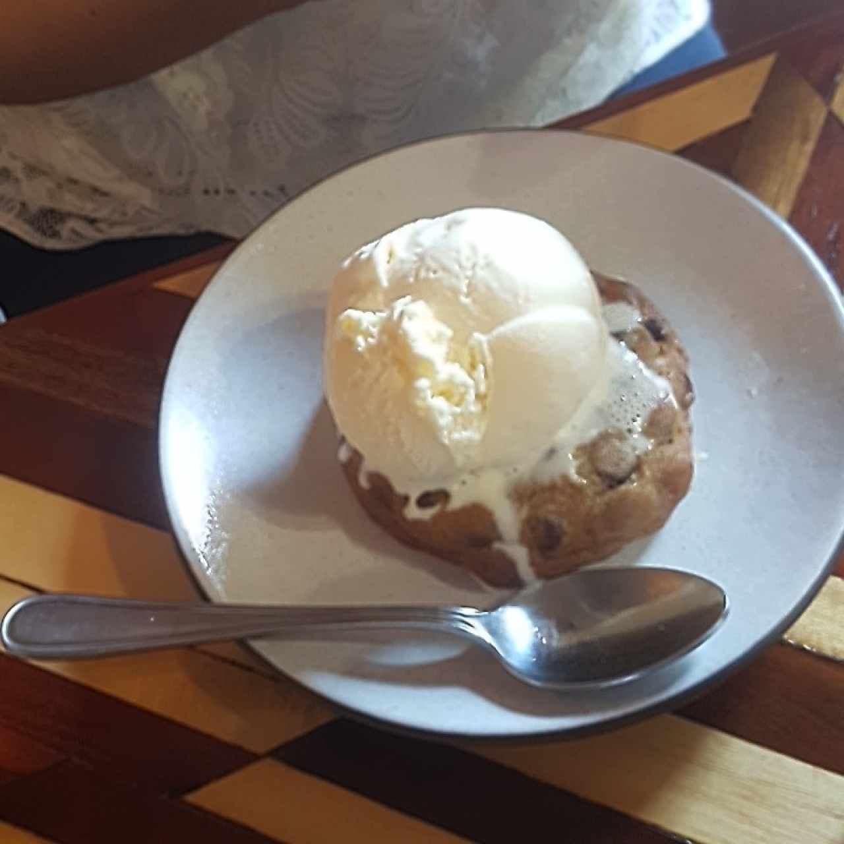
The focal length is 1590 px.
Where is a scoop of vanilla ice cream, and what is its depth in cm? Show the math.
Location: (461, 343)
Edges: (337, 426), (583, 264)
Apparent size = √((583 - 337)² + (426 - 264)²) = 295 px
Real size ≈ 6.7 cm
Depth = focal length · real size / apparent size = 1590 · 6.7 / 295 = 36.1 cm
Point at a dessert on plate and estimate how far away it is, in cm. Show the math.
Location: (505, 397)
Edges: (350, 256), (657, 529)
Apparent size = √((657 - 350)² + (529 - 256)²) = 411 px
Real size ≈ 9.5 cm
Depth = focal length · real size / apparent size = 1590 · 9.5 / 411 = 36.8 cm
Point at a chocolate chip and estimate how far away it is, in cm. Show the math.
Location: (612, 457)
Edges: (605, 431), (621, 482)
Apparent size = √((621 - 605)² + (482 - 431)²) = 53 px
Real size ≈ 1.3 cm
Depth = focal length · real size / apparent size = 1590 · 1.3 / 53 = 39.0 cm
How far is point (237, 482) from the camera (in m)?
0.395
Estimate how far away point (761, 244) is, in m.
0.405
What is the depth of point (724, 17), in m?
0.528
